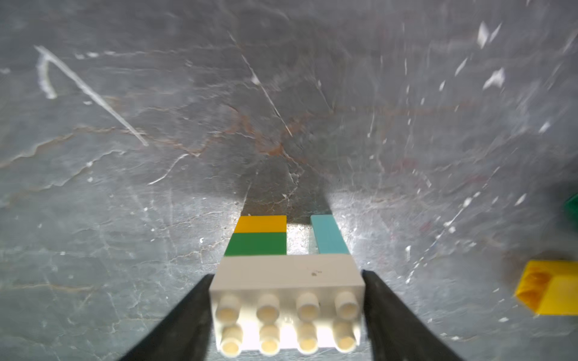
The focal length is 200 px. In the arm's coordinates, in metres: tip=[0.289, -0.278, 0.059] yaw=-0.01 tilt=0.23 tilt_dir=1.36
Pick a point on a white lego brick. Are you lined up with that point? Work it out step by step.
White lego brick: pixel (318, 282)
Where the gripper would land: (288, 287)
Error right in the image ≈ 0.012 m
Error up in the image ≈ 0.011 m
Image right, in the arm's axes = (cos(yaw), sin(yaw)) = (cos(-0.01), sin(-0.01)) = (1.000, -0.010)
Image up, in the arm's axes = (-sin(yaw), cos(yaw)) = (0.010, 1.000)
Move = error right × image right + error up × image up = 0.012 × (1.000, -0.010) + 0.011 × (0.010, 1.000) = (0.012, 0.011) m
Target = tip + move = (0.289, -0.278) + (0.012, 0.011) = (0.301, -0.267) m
Distance to move = √(0.012² + 0.011²) = 0.016 m
Lined up (within 0.02 m)? 0.016 < 0.02, so yes
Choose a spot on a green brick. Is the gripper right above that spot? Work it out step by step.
Green brick: pixel (245, 243)
Where the gripper would land: (288, 287)
Error right in the image ≈ -0.022 m
Error up in the image ≈ 0.010 m
Image right, in the arm's axes = (cos(yaw), sin(yaw)) = (cos(-0.01), sin(-0.01)) = (1.000, -0.010)
Image up, in the arm's axes = (-sin(yaw), cos(yaw)) = (0.010, 1.000)
Move = error right × image right + error up × image up = -0.022 × (1.000, -0.010) + 0.010 × (0.010, 1.000) = (-0.022, 0.010) m
Target = tip + move = (0.289, -0.278) + (-0.022, 0.010) = (0.267, -0.268) m
Distance to move = √((-0.022)² + 0.010²) = 0.024 m
Lined up (within 0.02 m)? 0.024 ≥ 0.02, so no
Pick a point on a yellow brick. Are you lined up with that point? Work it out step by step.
Yellow brick: pixel (251, 223)
Where the gripper would land: (288, 287)
Error right in the image ≈ -0.021 m
Error up in the image ≈ 0.012 m
Image right, in the arm's axes = (cos(yaw), sin(yaw)) = (cos(-0.01), sin(-0.01)) = (1.000, -0.010)
Image up, in the arm's axes = (-sin(yaw), cos(yaw)) = (0.010, 1.000)
Move = error right × image right + error up × image up = -0.021 × (1.000, -0.010) + 0.012 × (0.010, 1.000) = (-0.021, 0.012) m
Target = tip + move = (0.289, -0.278) + (-0.021, 0.012) = (0.268, -0.266) m
Distance to move = √((-0.021)² + 0.012²) = 0.024 m
Lined up (within 0.02 m)? 0.024 ≥ 0.02, so no
